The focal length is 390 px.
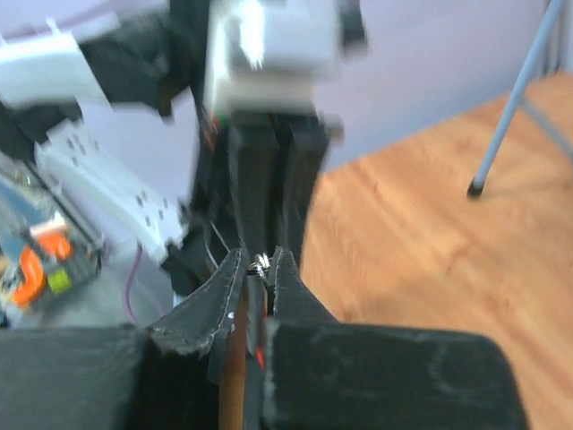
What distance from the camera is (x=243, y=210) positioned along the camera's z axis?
19.8 centimetres

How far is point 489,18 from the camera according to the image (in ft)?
2.430

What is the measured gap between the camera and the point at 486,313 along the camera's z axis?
0.434 metres

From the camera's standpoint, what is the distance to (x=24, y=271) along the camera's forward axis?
28.82 inches

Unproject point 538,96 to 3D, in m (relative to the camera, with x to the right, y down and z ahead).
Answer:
(0.472, -0.223, 0.734)

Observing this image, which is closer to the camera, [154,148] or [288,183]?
[288,183]

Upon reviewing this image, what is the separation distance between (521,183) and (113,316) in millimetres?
676

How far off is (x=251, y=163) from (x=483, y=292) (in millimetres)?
380

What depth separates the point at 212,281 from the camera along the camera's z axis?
10.7cm

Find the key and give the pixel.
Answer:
(260,262)

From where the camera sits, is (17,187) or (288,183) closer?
(288,183)

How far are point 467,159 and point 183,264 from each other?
0.500 m

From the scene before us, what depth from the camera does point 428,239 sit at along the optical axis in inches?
21.55

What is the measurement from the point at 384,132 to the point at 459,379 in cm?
82.6

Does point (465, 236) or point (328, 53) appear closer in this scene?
point (328, 53)

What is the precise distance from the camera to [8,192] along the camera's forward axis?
2.709ft

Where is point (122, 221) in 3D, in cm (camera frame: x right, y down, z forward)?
(-20.3, 0.8, 46.4)

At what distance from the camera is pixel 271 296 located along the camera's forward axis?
95 mm
